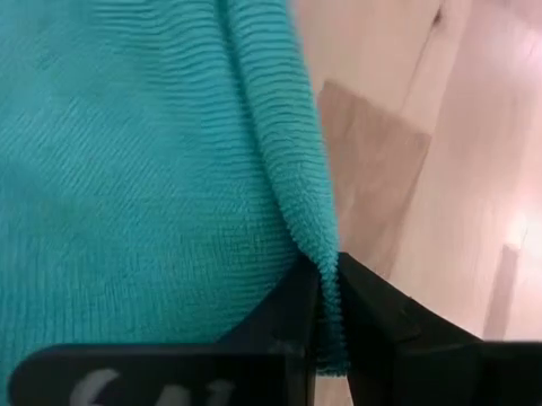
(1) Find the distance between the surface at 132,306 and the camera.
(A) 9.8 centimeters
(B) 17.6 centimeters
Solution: A
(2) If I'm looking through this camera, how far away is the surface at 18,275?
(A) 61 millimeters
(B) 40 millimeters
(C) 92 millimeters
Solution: C
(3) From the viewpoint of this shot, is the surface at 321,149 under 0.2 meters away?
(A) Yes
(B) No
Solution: A
